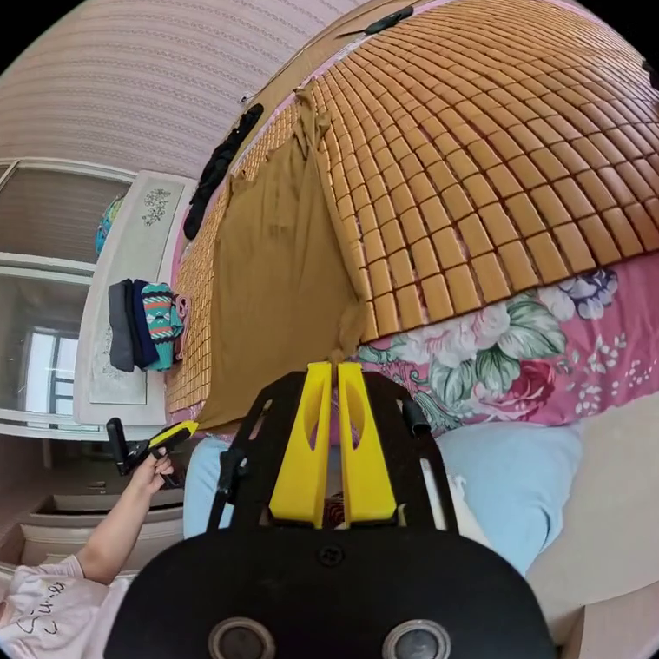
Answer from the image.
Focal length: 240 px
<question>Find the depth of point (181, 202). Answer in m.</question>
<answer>1.863 meters</answer>
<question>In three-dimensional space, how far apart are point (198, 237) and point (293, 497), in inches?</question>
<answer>58.2 inches</answer>
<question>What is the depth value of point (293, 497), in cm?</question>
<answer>5.6 centimeters</answer>
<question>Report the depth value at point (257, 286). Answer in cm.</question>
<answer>51.0 centimeters</answer>
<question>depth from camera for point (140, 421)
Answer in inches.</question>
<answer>47.4 inches</answer>
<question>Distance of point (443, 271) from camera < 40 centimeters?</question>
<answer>Yes</answer>
